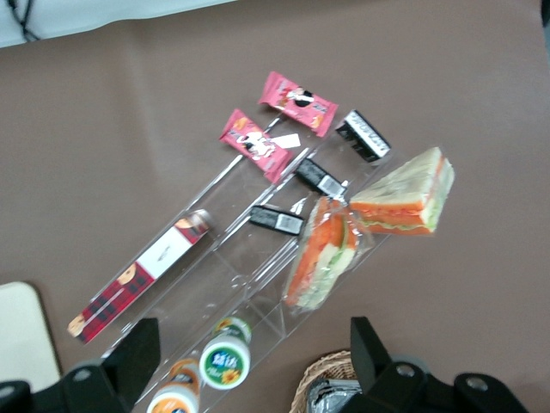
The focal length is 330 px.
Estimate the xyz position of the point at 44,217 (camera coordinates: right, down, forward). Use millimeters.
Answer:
(-417, 18, 583)

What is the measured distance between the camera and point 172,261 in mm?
481

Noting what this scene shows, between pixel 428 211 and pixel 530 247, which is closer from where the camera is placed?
pixel 428 211

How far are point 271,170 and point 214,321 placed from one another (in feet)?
0.953

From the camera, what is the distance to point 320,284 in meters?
0.393

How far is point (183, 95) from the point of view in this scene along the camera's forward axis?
0.584 meters

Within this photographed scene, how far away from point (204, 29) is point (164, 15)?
74 mm

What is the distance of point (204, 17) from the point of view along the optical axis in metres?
0.580

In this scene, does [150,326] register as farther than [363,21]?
No

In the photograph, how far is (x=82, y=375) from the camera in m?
0.097

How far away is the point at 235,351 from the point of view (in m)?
0.365

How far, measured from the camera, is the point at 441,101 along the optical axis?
0.597m

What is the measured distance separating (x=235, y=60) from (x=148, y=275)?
391 mm

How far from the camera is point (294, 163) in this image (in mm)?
591

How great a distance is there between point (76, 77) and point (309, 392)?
682mm

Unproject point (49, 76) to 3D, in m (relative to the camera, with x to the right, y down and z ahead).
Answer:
(-0.403, -0.230, 0.576)

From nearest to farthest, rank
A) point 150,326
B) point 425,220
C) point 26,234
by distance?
point 150,326 < point 425,220 < point 26,234

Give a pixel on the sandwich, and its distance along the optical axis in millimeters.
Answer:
[322, 251], 358 millimeters
